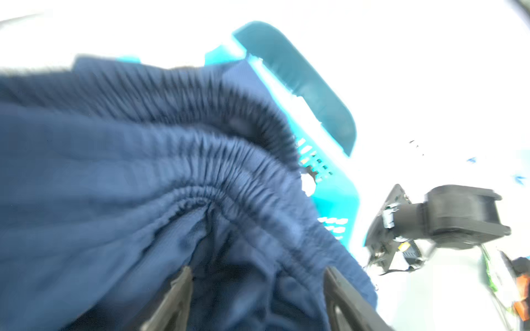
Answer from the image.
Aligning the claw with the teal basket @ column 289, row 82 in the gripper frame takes 54 millimeters right and 67 millimeters up.
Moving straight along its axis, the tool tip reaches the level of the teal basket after 313 millimeters.
